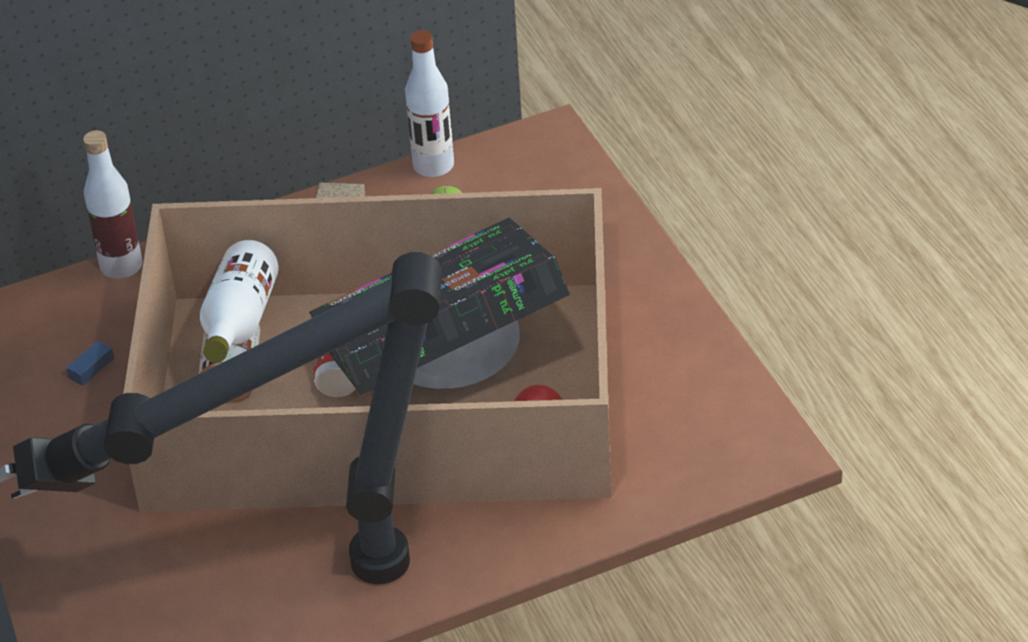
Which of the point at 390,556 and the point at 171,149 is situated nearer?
the point at 390,556

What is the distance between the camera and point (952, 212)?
4718mm

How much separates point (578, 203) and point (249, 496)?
0.59m

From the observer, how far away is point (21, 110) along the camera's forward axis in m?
3.77

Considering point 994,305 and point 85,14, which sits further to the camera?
point 994,305

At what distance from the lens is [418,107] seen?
12.173ft

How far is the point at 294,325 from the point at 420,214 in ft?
0.78

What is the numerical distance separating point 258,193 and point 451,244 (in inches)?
26.19

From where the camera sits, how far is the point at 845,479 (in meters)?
4.27

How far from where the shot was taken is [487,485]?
3321mm

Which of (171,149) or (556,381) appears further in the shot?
(171,149)

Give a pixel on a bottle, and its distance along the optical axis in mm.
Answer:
(428,111), 3713 mm

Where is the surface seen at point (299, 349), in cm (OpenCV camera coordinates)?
(-24.0, 3.2, 296.1)

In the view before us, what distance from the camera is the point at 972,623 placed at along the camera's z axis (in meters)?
4.04

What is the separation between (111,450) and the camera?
3018 millimetres

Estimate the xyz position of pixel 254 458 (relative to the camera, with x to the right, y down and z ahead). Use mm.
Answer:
(-323, 172, 3287)

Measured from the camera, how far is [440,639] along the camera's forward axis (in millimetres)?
4074

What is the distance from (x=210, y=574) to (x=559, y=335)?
23.35 inches
